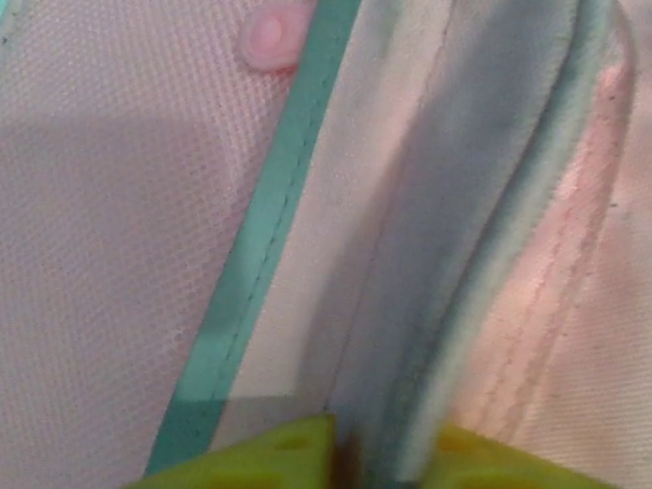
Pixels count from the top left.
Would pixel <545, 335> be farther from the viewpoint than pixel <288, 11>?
No.

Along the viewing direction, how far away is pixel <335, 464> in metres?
0.082

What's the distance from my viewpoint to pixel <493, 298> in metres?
0.074

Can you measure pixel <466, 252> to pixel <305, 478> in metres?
0.038

